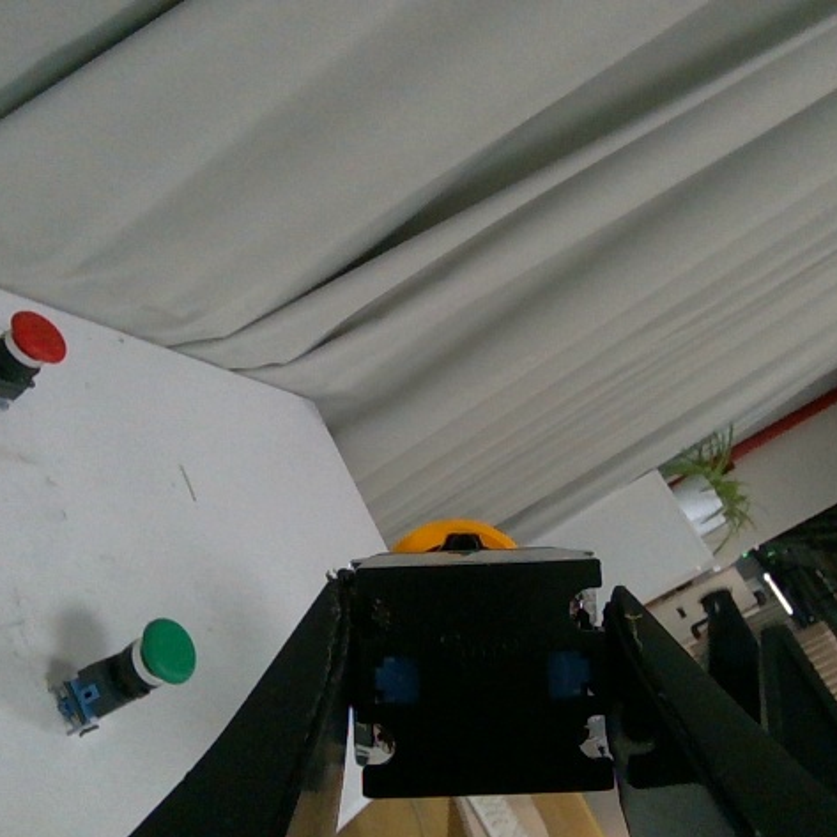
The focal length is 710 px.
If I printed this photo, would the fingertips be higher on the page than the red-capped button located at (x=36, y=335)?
No.
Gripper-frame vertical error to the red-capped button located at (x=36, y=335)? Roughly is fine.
The up/down offset of the red-capped button located at (x=36, y=335) from the tool axis, in gripper coordinates, is 9 cm down.
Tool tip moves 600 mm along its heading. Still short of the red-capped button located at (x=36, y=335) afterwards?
no
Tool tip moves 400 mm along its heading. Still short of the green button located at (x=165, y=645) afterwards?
no
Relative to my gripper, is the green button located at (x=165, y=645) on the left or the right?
Easy: left.
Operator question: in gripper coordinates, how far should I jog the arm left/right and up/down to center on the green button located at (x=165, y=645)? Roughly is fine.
The alignment correction needed for the green button located at (x=165, y=645) in the gripper's own frame is 14 cm to the left and 22 cm down.
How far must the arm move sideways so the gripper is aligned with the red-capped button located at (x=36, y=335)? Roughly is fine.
For the red-capped button located at (x=36, y=335): 23 cm to the left.
